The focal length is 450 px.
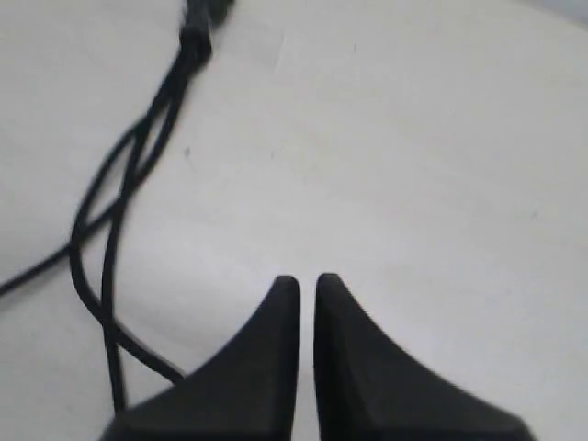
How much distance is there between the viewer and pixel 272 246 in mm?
318

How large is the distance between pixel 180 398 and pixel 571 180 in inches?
14.52

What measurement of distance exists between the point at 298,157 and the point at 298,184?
0.020 m

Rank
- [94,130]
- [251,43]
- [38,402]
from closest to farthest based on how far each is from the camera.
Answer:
[38,402] < [94,130] < [251,43]

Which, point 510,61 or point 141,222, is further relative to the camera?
point 510,61

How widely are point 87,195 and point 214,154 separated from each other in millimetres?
90

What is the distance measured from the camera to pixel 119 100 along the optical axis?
1.072 feet

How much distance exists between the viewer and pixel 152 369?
0.293 metres

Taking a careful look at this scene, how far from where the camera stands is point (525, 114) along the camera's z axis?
1.164 ft

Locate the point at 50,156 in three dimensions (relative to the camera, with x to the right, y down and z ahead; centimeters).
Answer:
(-16.8, -3.1, 31.5)

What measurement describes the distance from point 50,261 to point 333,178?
0.650 ft

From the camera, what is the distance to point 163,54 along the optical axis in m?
0.336

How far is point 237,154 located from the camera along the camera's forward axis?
32.8cm

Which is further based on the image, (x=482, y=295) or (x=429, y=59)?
(x=429, y=59)

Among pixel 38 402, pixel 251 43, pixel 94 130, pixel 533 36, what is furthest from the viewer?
pixel 533 36

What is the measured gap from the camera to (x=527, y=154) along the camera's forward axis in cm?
34.9

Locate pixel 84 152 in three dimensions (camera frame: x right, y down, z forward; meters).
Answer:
(-0.145, -0.035, 0.318)

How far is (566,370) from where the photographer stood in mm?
318

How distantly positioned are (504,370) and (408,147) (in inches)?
6.69

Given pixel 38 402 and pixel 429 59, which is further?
pixel 429 59

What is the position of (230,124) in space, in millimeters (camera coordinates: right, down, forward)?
(-46, -57, 332)

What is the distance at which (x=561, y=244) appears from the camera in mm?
337

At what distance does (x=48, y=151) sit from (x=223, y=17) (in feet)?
0.523
